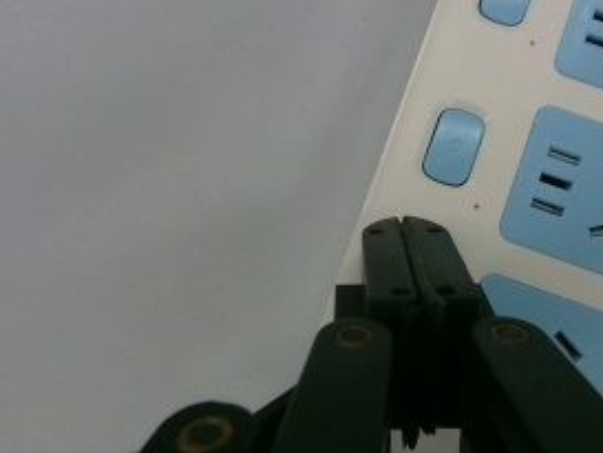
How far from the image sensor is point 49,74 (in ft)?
0.524

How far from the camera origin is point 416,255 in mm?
83

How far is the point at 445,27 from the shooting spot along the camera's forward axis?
0.370ft

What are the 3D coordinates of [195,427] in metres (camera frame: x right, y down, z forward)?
(-0.013, 0.024, 0.060)

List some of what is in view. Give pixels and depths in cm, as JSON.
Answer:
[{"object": "white power strip", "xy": [557, 127], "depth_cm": 10.6}]

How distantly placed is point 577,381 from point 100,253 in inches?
5.29

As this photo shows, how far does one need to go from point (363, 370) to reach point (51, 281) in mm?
122

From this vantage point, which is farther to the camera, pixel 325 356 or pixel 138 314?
pixel 138 314

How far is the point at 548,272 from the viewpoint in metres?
0.104

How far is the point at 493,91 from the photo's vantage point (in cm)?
10.9

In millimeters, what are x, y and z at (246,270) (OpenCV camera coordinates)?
(-16, 13, 145)

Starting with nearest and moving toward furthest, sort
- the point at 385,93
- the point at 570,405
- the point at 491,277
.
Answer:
the point at 570,405, the point at 491,277, the point at 385,93

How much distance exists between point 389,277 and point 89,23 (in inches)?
5.33

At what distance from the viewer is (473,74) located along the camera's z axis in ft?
0.363

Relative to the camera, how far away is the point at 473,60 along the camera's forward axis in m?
0.111

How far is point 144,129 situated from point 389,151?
8.1 cm

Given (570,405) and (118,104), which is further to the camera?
(118,104)

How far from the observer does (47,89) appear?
159 millimetres
